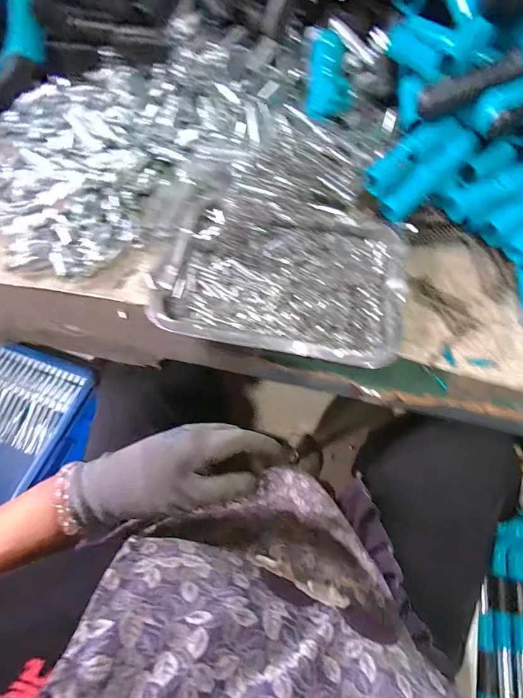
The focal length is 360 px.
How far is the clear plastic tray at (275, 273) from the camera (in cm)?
39.0
